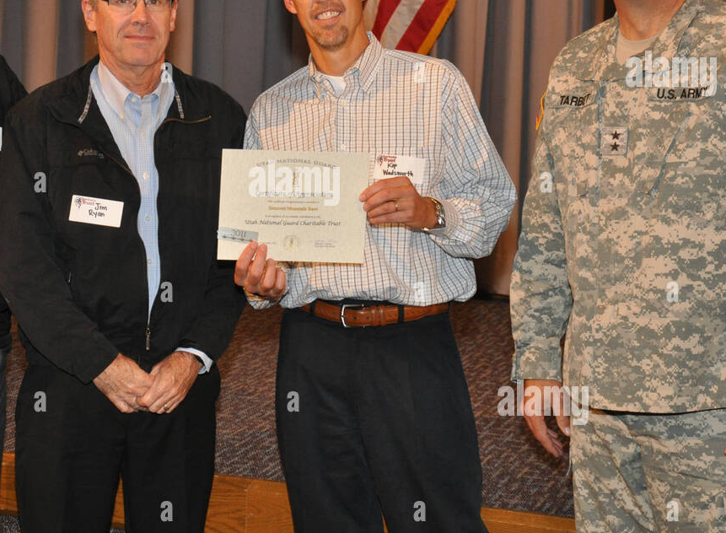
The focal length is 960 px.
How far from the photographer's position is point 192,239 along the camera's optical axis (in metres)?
2.45

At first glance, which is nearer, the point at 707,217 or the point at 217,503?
the point at 707,217

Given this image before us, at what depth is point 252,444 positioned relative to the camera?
391 cm

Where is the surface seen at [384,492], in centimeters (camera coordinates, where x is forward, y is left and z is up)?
(251, -5, -58)

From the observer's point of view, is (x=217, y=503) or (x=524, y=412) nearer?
(x=524, y=412)

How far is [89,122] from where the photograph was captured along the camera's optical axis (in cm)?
235

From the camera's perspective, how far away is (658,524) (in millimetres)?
2224

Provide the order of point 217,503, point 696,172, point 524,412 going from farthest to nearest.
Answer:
point 217,503
point 524,412
point 696,172

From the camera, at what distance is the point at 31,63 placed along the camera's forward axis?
24.9ft

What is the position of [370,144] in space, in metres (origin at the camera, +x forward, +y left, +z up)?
(2.53, -0.02, 0.32)

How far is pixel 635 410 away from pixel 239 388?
280cm

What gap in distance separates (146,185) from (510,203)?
3.17 feet

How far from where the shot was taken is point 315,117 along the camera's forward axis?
2581 millimetres

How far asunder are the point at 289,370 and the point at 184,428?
0.31 meters

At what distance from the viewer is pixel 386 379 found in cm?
246

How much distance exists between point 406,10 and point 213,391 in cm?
425

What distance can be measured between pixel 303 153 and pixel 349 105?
30 centimetres

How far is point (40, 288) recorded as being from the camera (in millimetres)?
2300

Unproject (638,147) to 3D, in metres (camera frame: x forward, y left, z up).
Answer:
(2.21, -0.62, 0.27)

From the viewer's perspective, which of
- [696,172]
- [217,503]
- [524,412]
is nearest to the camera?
[696,172]

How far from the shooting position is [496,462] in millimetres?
3770

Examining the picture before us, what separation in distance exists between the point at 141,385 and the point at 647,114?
53.1 inches

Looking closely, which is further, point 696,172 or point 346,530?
point 346,530
